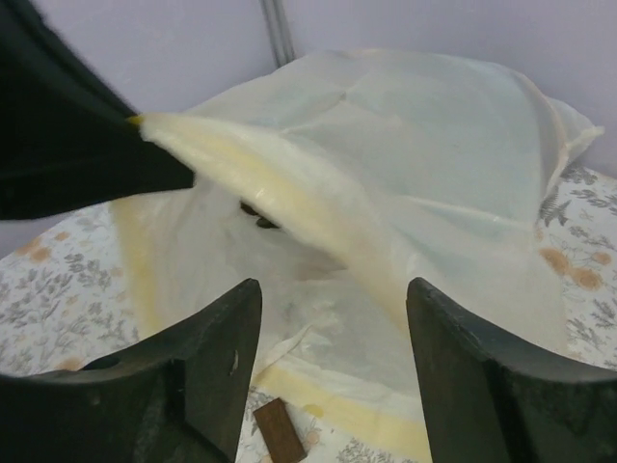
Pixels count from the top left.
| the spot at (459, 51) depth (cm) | 60 |
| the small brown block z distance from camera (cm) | 39 |
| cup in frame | no |
